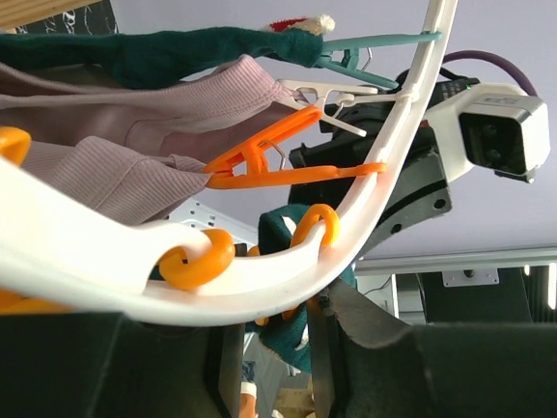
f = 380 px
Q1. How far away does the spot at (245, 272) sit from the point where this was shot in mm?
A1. 86

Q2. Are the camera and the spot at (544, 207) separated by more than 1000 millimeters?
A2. No

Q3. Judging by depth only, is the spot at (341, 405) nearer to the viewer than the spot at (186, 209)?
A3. Yes

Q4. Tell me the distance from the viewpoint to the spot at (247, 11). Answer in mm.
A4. 664

